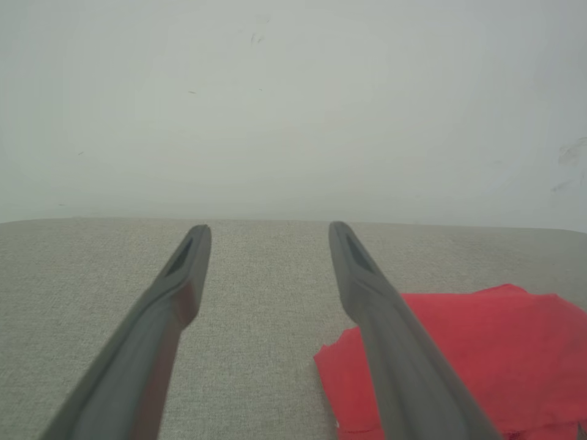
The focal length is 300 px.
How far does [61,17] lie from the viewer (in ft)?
1.40

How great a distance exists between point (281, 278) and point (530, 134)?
657 millimetres

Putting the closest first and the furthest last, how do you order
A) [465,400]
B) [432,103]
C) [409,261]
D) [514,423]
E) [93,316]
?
[465,400] → [514,423] → [93,316] → [409,261] → [432,103]

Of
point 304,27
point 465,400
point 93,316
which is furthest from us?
point 304,27

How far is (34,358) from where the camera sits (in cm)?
22.9

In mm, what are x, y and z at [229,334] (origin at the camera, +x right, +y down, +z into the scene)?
(-58, 102, 269)

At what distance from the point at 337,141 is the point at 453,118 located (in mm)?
239

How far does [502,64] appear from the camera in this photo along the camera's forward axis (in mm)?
560

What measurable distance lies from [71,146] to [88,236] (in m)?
0.24

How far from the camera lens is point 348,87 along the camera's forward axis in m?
0.54

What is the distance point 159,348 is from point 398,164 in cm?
63.8

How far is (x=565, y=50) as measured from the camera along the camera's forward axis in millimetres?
562

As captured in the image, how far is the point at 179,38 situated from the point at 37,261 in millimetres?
386

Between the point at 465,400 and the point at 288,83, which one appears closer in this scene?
the point at 465,400

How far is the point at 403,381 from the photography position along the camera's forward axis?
5.9 cm

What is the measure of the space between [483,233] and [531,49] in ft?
1.22

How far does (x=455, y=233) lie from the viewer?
0.49 meters

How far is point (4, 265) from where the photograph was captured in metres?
0.32

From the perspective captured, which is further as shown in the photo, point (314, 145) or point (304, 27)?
point (314, 145)

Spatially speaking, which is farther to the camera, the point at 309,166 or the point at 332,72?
the point at 309,166

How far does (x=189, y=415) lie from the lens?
0.21m

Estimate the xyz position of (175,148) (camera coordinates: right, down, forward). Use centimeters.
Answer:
(-22.2, -13.5, 55.1)

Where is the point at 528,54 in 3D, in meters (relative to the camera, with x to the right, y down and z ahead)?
(0.451, -0.318, 0.556)
